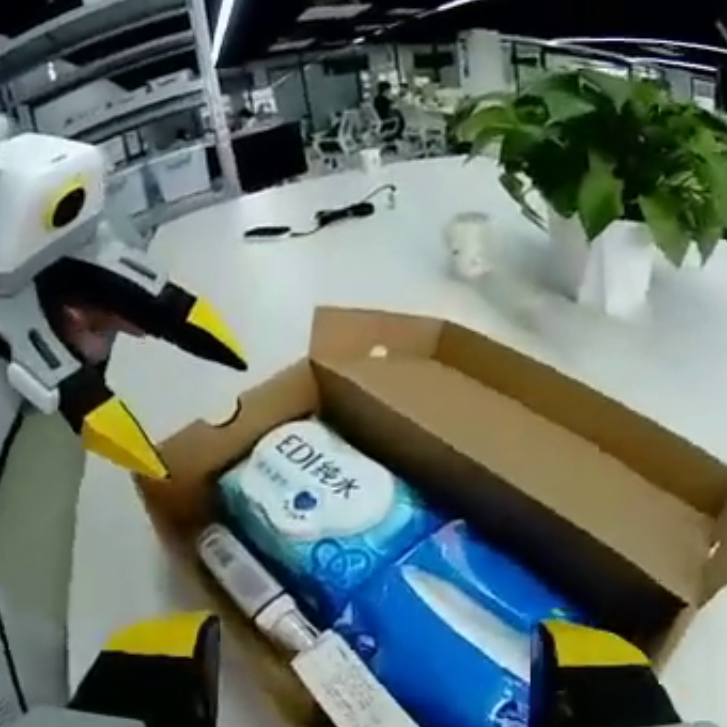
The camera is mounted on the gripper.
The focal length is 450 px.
Tell me how far it is between the leafy green plant at <604, 146> and the small white bottle at <234, 567>. (in mm) Return JSON.
Answer:
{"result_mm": 506}
What's the grasp width for the soft wipes pack at <330, 516>? (in mm) Return JSON.
Answer:
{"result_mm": 88}
Using depth, how far is the soft wipes pack at <330, 516> from the box at <599, 499>? (in mm) Return JSON.
Answer:
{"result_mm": 155}
